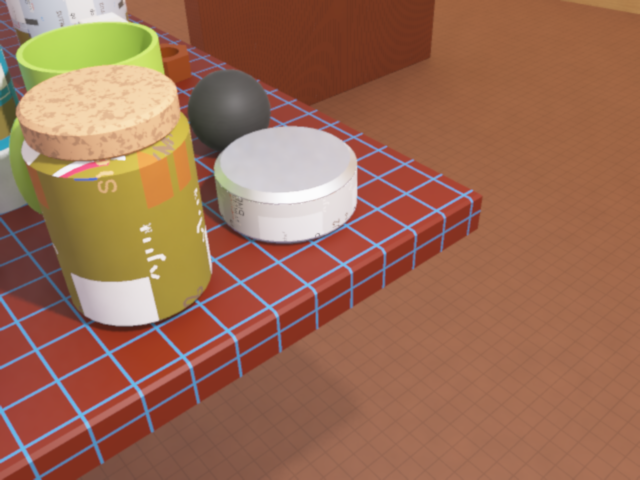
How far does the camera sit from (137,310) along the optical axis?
12.46 inches

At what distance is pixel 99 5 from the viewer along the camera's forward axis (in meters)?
0.498

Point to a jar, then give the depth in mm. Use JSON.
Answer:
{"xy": [118, 191], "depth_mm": 276}

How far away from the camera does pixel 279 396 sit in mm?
1134

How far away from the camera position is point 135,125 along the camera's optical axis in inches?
10.54

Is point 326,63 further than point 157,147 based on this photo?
Yes

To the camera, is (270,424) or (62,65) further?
(270,424)

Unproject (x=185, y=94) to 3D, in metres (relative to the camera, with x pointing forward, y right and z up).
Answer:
(0.543, -0.111, 0.120)

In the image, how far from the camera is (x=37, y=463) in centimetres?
27.4

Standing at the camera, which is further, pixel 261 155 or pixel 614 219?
pixel 614 219

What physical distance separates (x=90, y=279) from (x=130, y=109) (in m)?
0.084

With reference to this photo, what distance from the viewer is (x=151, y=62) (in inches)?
14.13

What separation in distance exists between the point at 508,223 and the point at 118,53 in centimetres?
124.6

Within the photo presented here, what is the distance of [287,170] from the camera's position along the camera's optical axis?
14.86 inches

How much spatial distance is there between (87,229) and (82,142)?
4.2 centimetres

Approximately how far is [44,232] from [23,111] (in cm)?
13.6

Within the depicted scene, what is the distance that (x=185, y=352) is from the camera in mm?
315

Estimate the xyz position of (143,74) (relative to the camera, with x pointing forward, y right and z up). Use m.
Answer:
(0.303, -0.081, 0.076)
